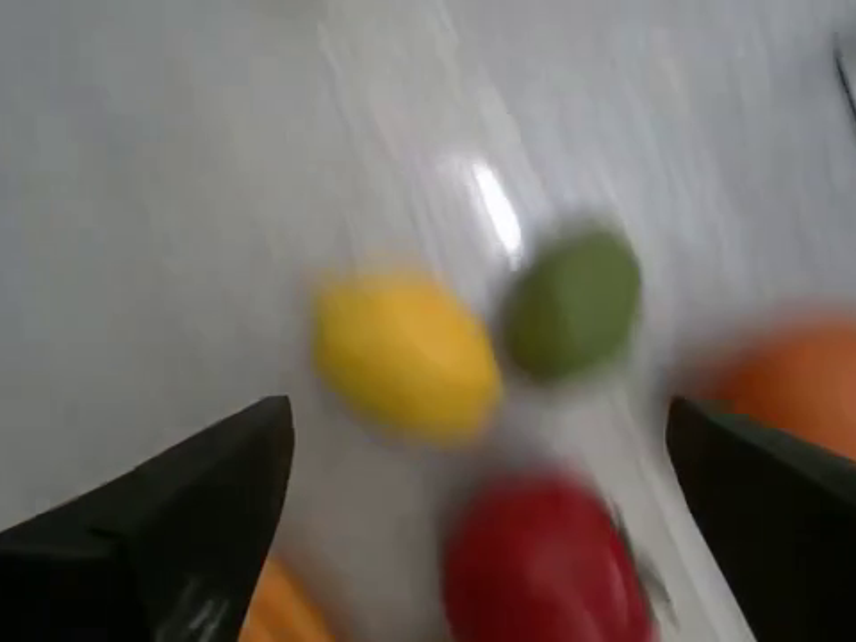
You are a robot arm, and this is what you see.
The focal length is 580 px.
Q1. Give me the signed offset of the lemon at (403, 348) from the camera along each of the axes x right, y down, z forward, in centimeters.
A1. (-0.7, 0.8, 18.6)

